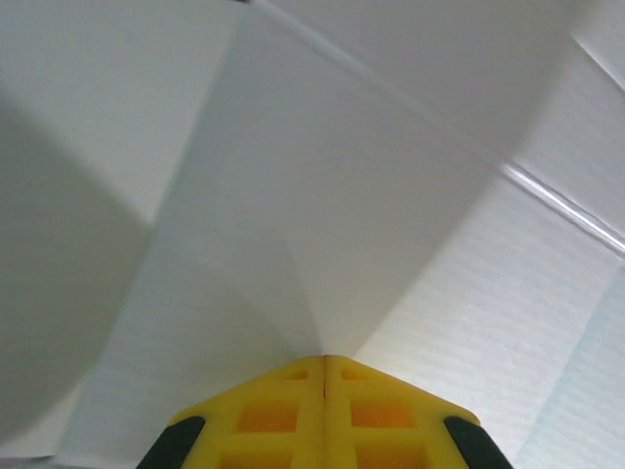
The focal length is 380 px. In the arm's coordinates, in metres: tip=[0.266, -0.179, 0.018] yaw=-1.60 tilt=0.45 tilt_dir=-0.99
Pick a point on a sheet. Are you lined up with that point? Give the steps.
Sheet: pixel (342, 195)
Going straight down, the gripper lands at: (314, 367)
Gap right in the picture ≈ 0.007 m
Gap up in the picture ≈ 0.044 m
Picture right, in the arm's axes = (cos(yaw), sin(yaw)) = (cos(-1.60), sin(-1.60)) = (-0.029, -1.000)
Picture up, in the arm's axes = (-sin(yaw), cos(yaw)) = (1.000, -0.029)
Move = gap right × picture right + gap up × picture up = 0.007 × (-0.029, -1.000) + 0.044 × (1.000, -0.029) = (0.044, -0.008) m
Target = tip + move = (0.266, -0.179) + (0.044, -0.008) = (0.310, -0.187) m
Length of the move = √(0.044² + (-0.008)²) = 0.045 m
Lined up (within 0.02 m)? 0.045 ≥ 0.02, so no
